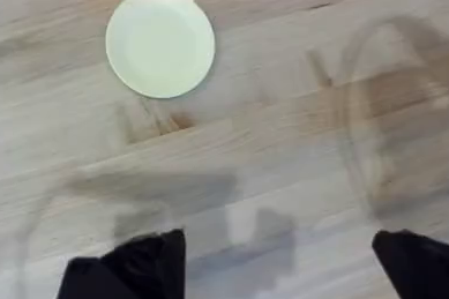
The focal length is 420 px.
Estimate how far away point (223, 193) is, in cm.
45.9
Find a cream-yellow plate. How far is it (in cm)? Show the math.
Location: (161, 47)
Edge pixels: (106, 47), (214, 47)
Span in the image = 214 - 106 = 108 px
Actual span ≈ 11.3 cm
Depth = focal length · actual span / span in the image = 420 · 11.3 / 108 = 43.9 cm
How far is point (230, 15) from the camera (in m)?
0.46
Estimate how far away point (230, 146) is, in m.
0.46
